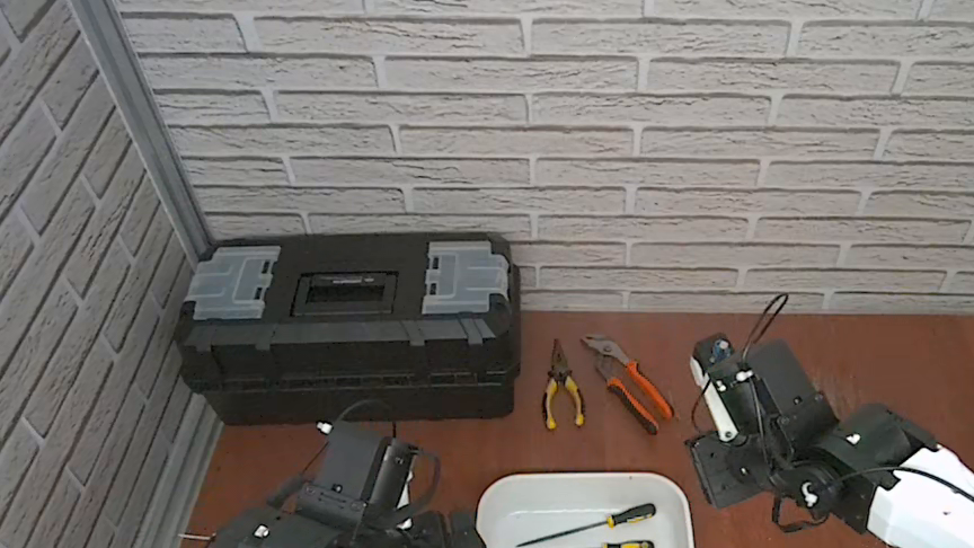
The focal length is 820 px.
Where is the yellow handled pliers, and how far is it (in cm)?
(558, 374), 114.4 cm
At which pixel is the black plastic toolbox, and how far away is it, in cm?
(424, 324), 97.9 cm
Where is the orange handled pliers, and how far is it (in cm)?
(626, 379), 114.5 cm
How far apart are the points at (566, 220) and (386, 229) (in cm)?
25.5
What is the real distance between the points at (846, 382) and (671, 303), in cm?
28.6
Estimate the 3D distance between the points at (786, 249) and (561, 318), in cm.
34.8
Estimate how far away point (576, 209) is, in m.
1.128
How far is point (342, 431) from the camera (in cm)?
59.3
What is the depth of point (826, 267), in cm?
121.5
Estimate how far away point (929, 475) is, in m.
0.524
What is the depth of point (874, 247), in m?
1.181
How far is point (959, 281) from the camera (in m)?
1.224
